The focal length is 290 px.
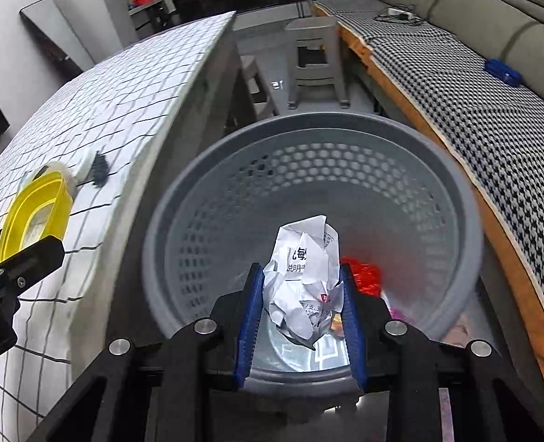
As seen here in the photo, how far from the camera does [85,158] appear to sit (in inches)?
10.08

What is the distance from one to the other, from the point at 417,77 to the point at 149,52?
0.842 meters

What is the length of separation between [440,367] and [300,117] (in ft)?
0.886

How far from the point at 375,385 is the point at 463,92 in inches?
37.43

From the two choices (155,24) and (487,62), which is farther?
(155,24)

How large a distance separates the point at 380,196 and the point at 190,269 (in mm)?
217

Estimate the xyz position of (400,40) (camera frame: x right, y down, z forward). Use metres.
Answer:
(0.568, -0.824, 1.009)

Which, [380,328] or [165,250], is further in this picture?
[165,250]

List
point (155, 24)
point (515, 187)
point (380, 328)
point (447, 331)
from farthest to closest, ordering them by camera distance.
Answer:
point (155, 24) > point (515, 187) > point (447, 331) > point (380, 328)

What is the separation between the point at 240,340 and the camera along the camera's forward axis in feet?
0.252

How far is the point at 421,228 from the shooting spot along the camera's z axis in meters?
0.254

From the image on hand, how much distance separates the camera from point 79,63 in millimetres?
1810

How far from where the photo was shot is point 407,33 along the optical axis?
110.0 centimetres

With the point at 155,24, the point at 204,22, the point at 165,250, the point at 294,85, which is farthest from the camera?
the point at 155,24

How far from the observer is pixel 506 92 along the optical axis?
662mm

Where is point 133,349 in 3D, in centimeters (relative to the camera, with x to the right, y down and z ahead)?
(-3.9, 3.6, 6.7)

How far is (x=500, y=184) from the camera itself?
18.75 inches

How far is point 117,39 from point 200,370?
2665 mm

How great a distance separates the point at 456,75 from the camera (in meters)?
0.753

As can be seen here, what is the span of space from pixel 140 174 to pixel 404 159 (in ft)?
0.826

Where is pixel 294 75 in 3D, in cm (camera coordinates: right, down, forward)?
(12.0, -85.3, 151.6)

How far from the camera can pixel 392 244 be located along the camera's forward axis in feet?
1.058
